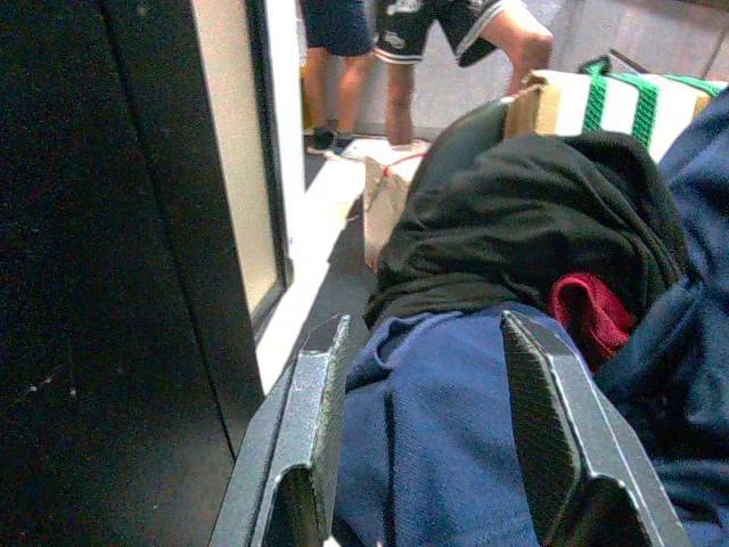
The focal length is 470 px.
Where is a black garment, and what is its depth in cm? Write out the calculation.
Location: (548, 207)
Endpoints: (393, 231), (677, 223)
Apparent span = sqrt((677 - 393)^2 + (231 - 223)^2) = 284 px
Physical span ≈ 15.9 cm
Depth = focal length * physical span / apparent span = 470 * 15.9 / 284 = 26.3 cm
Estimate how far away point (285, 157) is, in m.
1.090
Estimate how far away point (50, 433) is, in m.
0.234
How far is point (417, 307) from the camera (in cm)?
25.4
